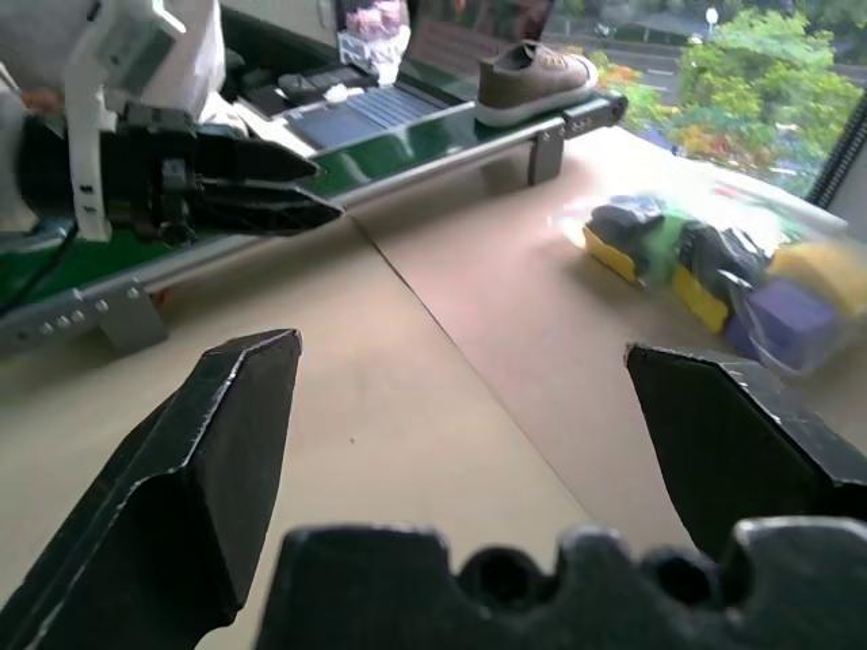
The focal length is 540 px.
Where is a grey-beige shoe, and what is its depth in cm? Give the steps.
Position in the image: (534, 80)
Endpoints: (520, 44), (542, 113)
Span in the image = sqrt((542 - 520)**2 + (113 - 44)**2) = 72 px
True span ~ 7.3 cm
Distance = focal length * true span / span in the image = 540 * 7.3 / 72 = 54.8 cm
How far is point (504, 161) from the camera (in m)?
0.643
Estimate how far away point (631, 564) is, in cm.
4.7
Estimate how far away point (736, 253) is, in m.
0.397
